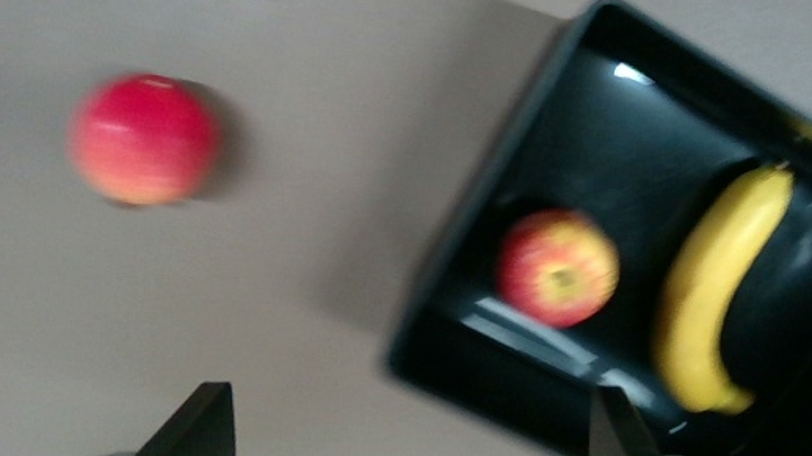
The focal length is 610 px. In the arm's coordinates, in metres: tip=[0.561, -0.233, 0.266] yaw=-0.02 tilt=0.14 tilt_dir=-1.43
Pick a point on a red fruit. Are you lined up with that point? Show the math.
Red fruit: pixel (145, 138)
Spot straight below the gripper: (427, 193)
Gap right in the image ≈ -0.157 m
Gap up in the image ≈ 0.053 m
Image right, in the arm's axes = (cos(yaw), sin(yaw)) = (cos(-0.02), sin(-0.02)) = (1.000, -0.020)
Image up, in the arm's axes = (-sin(yaw), cos(yaw)) = (0.020, 1.000)
Move = gap right × image right + gap up × image up = -0.157 × (1.000, -0.020) + 0.053 × (0.020, 1.000) = (-0.156, 0.056) m
Goal = tip + move = (0.561, -0.233) + (-0.156, 0.056) = (0.405, -0.177) m
Distance to move = √((-0.156)² + 0.056²) = 0.166 m
Lined up (within 0.02 m)? 0.166 ≥ 0.02, so no
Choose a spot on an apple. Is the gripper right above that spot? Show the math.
Apple: pixel (555, 267)
Spot straight below the gripper: (427, 193)
Gap right in the image ≈ 0.079 m
Gap up in the image ≈ -0.031 m
Image right, in the arm's axes = (cos(yaw), sin(yaw)) = (cos(-0.02), sin(-0.02)) = (1.000, -0.020)
Image up, in the arm's axes = (-sin(yaw), cos(yaw)) = (0.020, 1.000)
Move = gap right × image right + gap up × image up = 0.079 × (1.000, -0.020) + (-0.031) × (0.020, 1.000) = (0.078, -0.033) m
Goal = tip + move = (0.561, -0.233) + (0.078, -0.033) = (0.639, -0.266) m
Distance to move = √(0.078² + (-0.033)²) = 0.085 m
Lined up (within 0.02 m)? 0.085 ≥ 0.02, so no
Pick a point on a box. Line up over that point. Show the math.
Box: pixel (547, 372)
Spot straight below the gripper: (427, 193)
Gap right in the image ≈ 0.089 m
Gap up in the image ≈ -0.144 m
Image right, in the arm's axes = (cos(yaw), sin(yaw)) = (cos(-0.02), sin(-0.02)) = (1.000, -0.020)
Image up, in the arm's axes = (-sin(yaw), cos(yaw)) = (0.020, 1.000)
Move = gap right × image right + gap up × image up = 0.089 × (1.000, -0.020) + (-0.144) × (0.020, 1.000) = (0.086, -0.146) m
Goal = tip + move = (0.561, -0.233) + (0.086, -0.146) = (0.647, -0.379) m
Distance to move = √(0.086² + (-0.146)²) = 0.169 m
Lined up before moving (within 0.02 m)? 0.169 ≥ 0.02, so no
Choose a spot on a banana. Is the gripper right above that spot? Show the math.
Banana: pixel (715, 284)
Spot straight below the gripper: (427, 193)
Gap right in the image ≈ 0.190 m
Gap up in the image ≈ -0.056 m
Image right, in the arm's axes = (cos(yaw), sin(yaw)) = (cos(-0.02), sin(-0.02)) = (1.000, -0.020)
Image up, in the arm's axes = (-sin(yaw), cos(yaw)) = (0.020, 1.000)
Move = gap right × image right + gap up × image up = 0.190 × (1.000, -0.020) + (-0.056) × (0.020, 1.000) = (0.189, -0.060) m
Goal = tip + move = (0.561, -0.233) + (0.189, -0.060) = (0.750, -0.293) m
Distance to move = √(0.189² + (-0.060)²) = 0.198 m
Lined up (within 0.02 m)? 0.198 ≥ 0.02, so no
